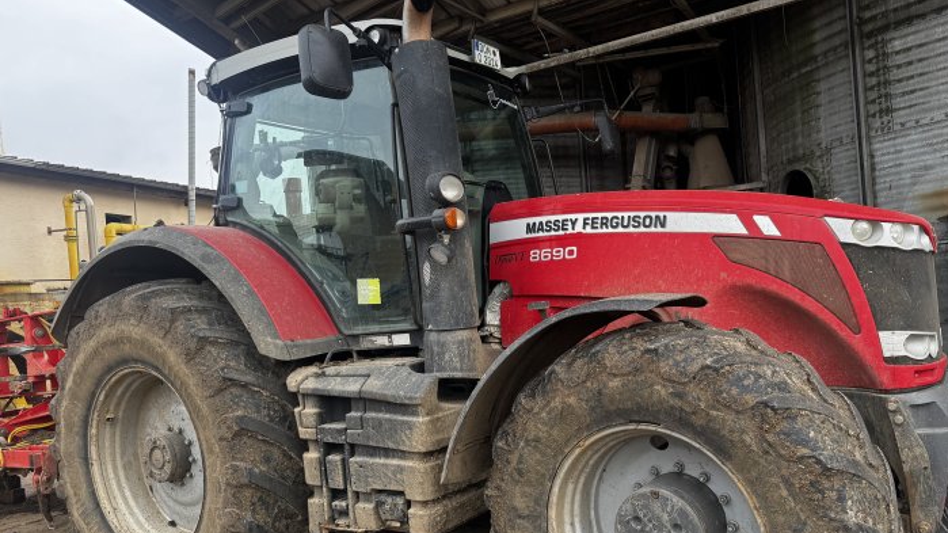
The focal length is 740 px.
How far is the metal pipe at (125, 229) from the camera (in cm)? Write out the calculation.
Opposite edges: (103, 246), (144, 226)
Real size: about 37.9 cm
Size in pixels = sqrt((144 - 103)^2 + (246 - 226)^2) = 46 px
Depth = focal length * real size / size in pixels = 740 * 37.9 / 46 = 609.7 cm
